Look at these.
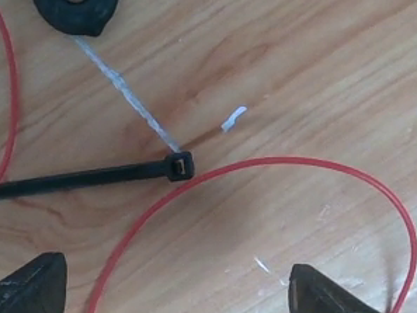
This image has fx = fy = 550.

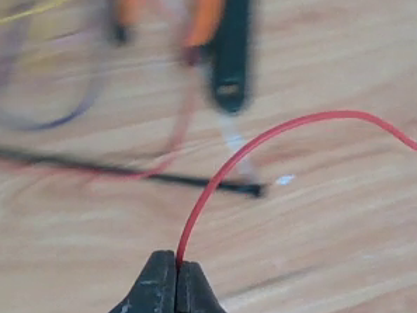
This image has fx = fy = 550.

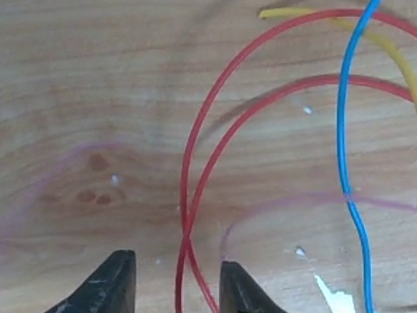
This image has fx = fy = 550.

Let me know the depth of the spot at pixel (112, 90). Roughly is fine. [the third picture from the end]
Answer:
163mm.
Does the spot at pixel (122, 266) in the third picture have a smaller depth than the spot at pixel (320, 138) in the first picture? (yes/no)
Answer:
Yes.
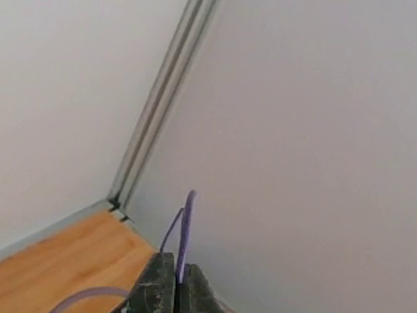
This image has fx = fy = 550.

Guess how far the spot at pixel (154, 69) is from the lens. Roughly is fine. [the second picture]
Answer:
302mm.
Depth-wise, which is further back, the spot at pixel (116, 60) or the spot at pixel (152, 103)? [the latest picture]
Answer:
The spot at pixel (152, 103).
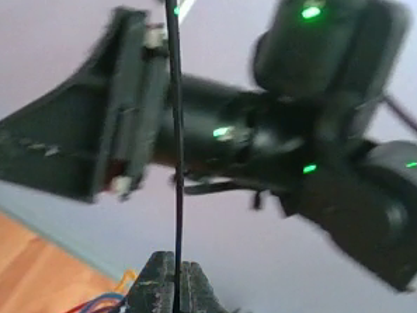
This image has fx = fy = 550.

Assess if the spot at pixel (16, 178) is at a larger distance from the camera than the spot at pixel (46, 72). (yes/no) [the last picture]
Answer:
No.
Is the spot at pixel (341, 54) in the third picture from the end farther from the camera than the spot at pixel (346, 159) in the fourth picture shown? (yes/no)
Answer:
No.
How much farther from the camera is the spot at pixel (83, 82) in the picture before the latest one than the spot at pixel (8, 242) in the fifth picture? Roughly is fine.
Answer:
137mm.
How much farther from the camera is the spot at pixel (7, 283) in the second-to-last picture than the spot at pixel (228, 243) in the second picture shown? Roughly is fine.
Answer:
456mm.
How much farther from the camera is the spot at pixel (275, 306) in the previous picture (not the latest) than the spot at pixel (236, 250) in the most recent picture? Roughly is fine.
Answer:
253mm.
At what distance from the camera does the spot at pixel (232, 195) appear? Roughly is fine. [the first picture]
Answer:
169mm.
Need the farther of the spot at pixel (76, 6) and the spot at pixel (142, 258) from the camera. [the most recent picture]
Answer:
The spot at pixel (142, 258).
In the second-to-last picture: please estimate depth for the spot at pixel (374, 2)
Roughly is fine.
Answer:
753mm.
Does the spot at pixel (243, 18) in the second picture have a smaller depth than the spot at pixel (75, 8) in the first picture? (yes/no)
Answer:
No.
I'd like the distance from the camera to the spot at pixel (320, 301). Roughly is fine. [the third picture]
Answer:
168mm.
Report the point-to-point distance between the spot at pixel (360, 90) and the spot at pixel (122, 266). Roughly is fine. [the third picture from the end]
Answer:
82mm.
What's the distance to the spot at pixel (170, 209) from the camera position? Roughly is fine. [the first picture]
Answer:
169mm.
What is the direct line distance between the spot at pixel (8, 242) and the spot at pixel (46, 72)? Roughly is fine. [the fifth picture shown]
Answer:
198mm.
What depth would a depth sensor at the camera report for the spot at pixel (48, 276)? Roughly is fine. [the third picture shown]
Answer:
167mm.
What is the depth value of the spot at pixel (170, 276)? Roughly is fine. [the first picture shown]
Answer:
172mm.
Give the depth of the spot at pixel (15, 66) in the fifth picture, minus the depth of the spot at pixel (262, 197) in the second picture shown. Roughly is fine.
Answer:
318mm.
